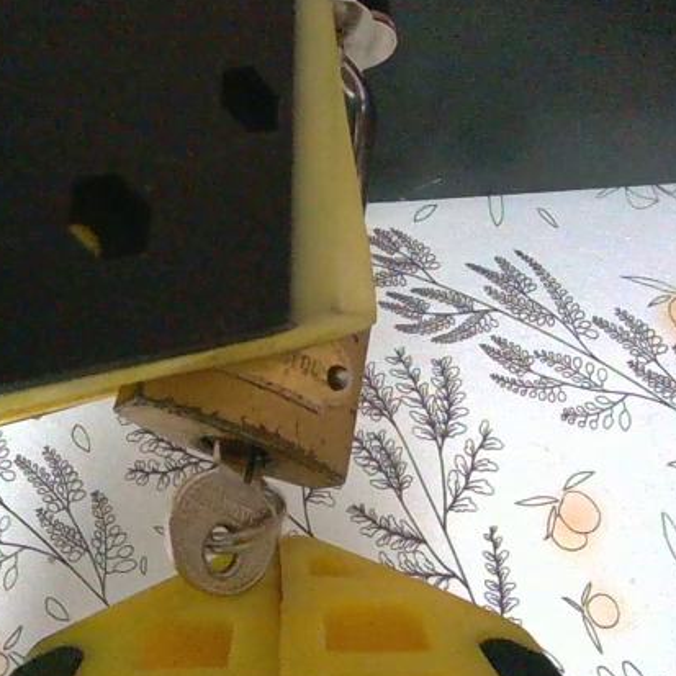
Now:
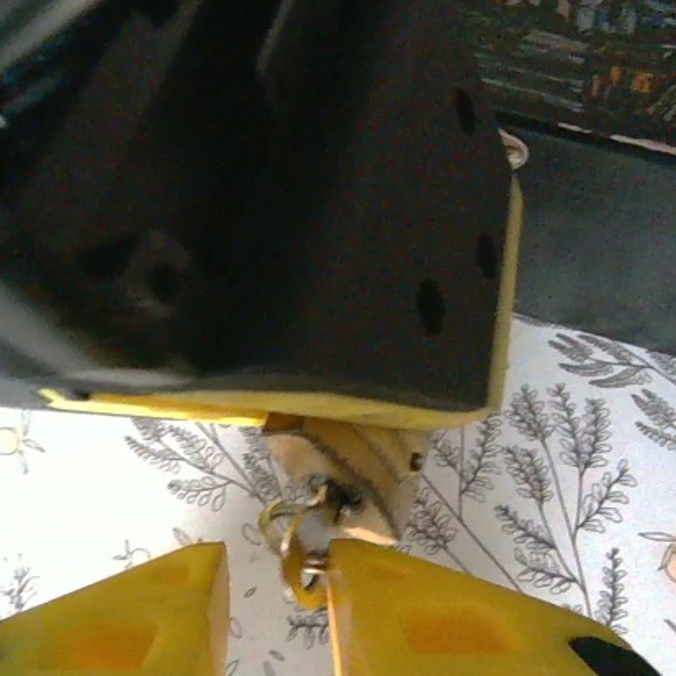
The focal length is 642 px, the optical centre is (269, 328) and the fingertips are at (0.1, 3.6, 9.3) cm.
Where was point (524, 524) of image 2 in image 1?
[385, 522]
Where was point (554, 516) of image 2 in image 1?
[417, 504]
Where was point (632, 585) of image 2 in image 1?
[518, 565]
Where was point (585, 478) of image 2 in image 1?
[445, 452]
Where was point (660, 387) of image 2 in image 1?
[509, 329]
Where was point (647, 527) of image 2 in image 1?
[523, 494]
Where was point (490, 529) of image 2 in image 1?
[346, 536]
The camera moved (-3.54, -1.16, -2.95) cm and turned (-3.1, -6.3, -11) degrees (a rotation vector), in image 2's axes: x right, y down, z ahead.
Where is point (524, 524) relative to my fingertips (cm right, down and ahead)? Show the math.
Match in image 1: (385, 522)
Lens distortion: small
Without the rotation = (385, 522) rotated by (3.1, 6.3, 11) degrees = (420, 514)
Parallax in x = 420 - 524 = -104 px
Pixels from centre = 420 - 269 = 151 px
Depth = (focal length * move right - pixels from centre * move ahead) / parallax = (642 * (-3.54) - 151 * (-2.95)) / (-104) = (-2272.68 - (-445.45)) / (-104) = -1827.23 / (-104) = 17.6 cm
Right of the camera = (x - centre x) * depth / focal length = (524 - 269) * 17.6 / 642 = 7.0 cm
Down from the camera = (y - centre y) * depth / focal length = (524 - 328) * 17.6 / 642 = 5.4 cm
From the fingertips = (right, down, depth) - fingertips = (7.0, 5.4, 17.6) - (0.1, 3.6, 9.3) = (6.9, 1.8, 8.3) cm
Between the fingers? no
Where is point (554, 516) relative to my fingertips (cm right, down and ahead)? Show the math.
Match in image 1: (417, 504)
Lens distortion: small
Without the rotation = (417, 504) rotated by (3.1, 6.3, 11) degrees = (456, 504)
Parallax in x = 456 - 554 = -98 px
Pixels from centre = 456 - 269 = 187 px
Depth = (focal length * move right - pixels from centre * move ahead) / parallax = (642 * (-3.54) - 187 * (-2.95)) / (-98) = (-2272.68 - (-551.65)) / (-98) = -1721.03 / (-98) = 17.6 cm
Right of the camera = (x - centre x) * depth / focal length = (554 - 269) * 17.6 / 642 = 7.8 cm
Down from the camera = (y - centre y) * depth / focal length = (516 - 328) * 17.6 / 642 = 5.2 cm
From the fingertips = (right, down, depth) - fingertips = (7.8, 5.2, 17.6) - (0.1, 3.6, 9.3) = (7.7, 1.6, 8.3) cm
Between the fingers? no
